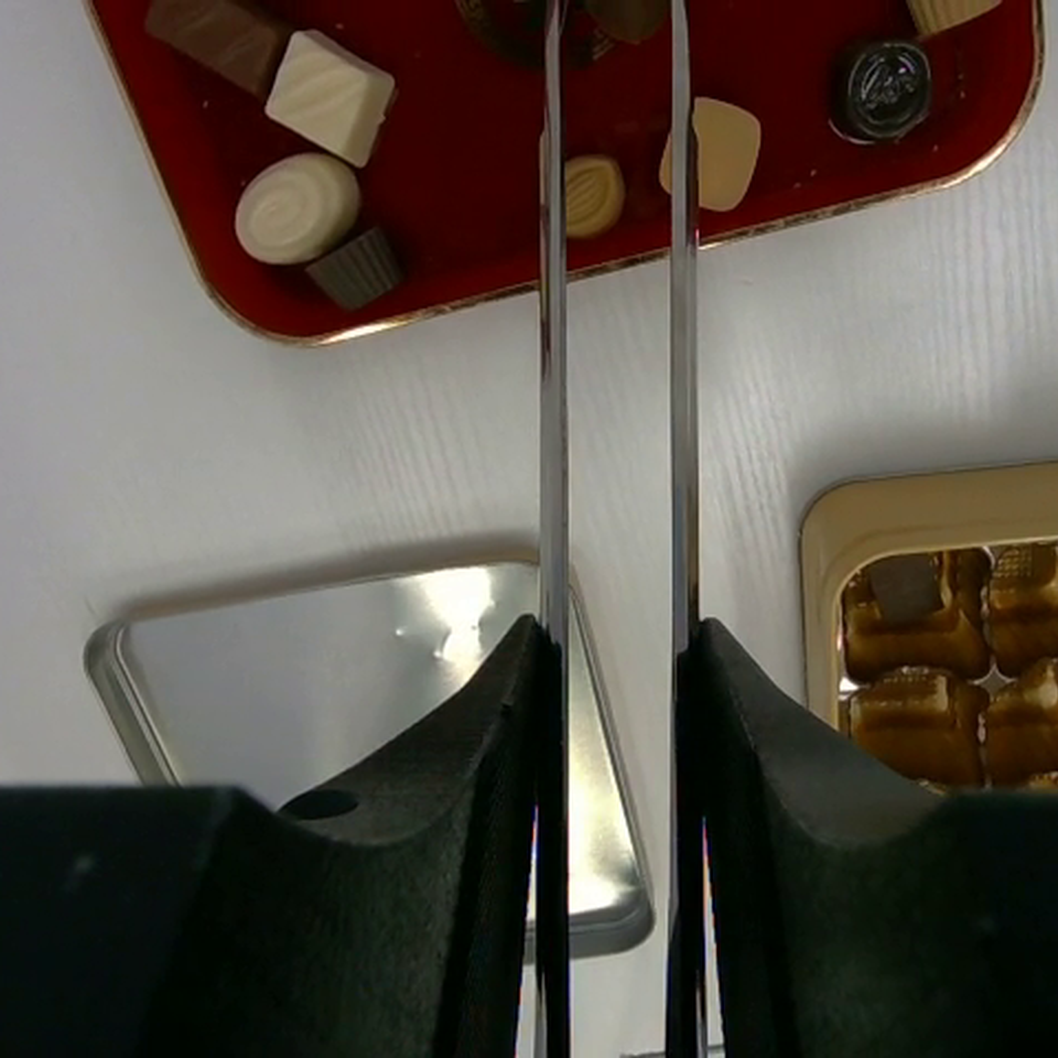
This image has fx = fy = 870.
**With the dark round embossed chocolate at (884, 76) as the reference, is the red tray at (452, 170) to its left or right in the image?**
left

**Quick check: is the dark round embossed chocolate at (884, 76) more than 10 millimetres wide?**
yes

